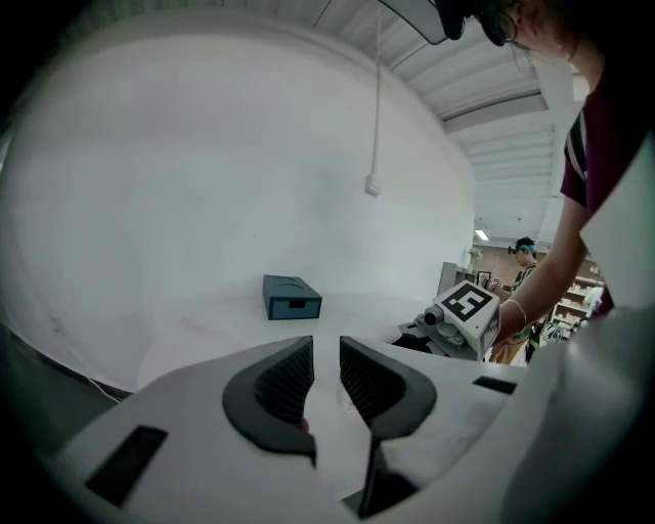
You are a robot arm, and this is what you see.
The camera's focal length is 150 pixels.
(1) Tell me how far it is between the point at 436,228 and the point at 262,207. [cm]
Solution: about 134.8 centimetres
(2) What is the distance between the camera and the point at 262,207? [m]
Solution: about 0.561 metres
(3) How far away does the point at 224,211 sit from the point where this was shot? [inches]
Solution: about 19.7 inches
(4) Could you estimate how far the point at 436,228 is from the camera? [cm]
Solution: about 116.8 centimetres
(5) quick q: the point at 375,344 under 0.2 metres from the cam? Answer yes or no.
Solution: yes
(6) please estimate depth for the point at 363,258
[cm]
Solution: about 82.2 centimetres
